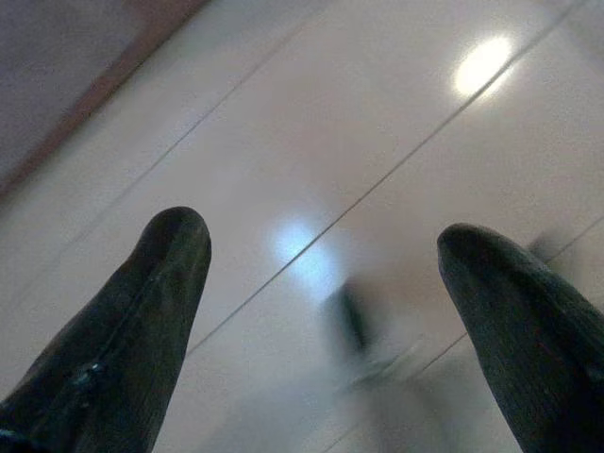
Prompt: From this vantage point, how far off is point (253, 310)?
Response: 67.3 cm

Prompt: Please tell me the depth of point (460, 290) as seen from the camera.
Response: 9.3 cm

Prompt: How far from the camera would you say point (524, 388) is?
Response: 6.8 cm

